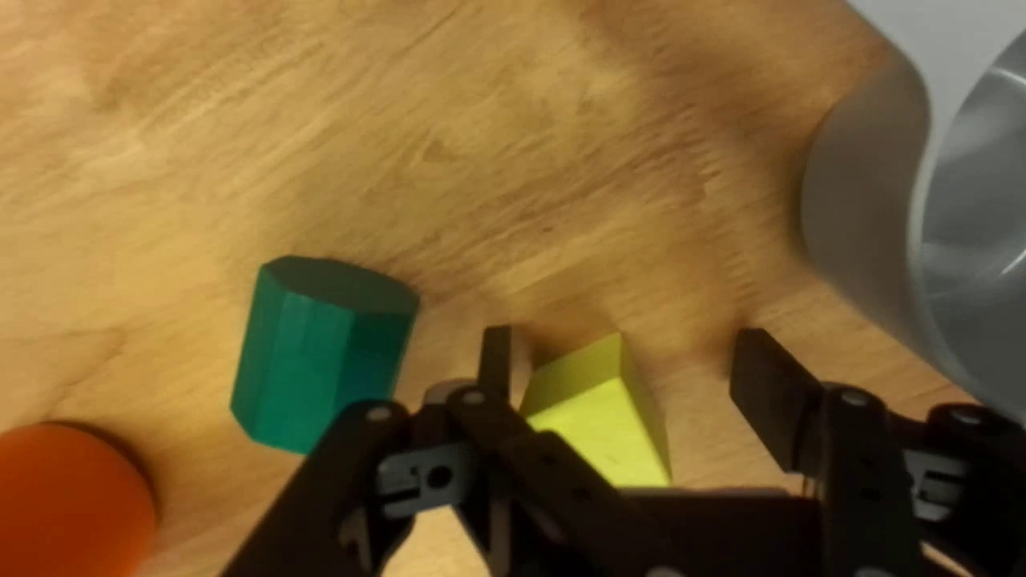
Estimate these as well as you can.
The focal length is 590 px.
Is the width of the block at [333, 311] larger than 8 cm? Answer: no
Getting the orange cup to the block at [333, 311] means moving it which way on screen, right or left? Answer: right
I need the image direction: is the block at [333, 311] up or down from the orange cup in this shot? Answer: up
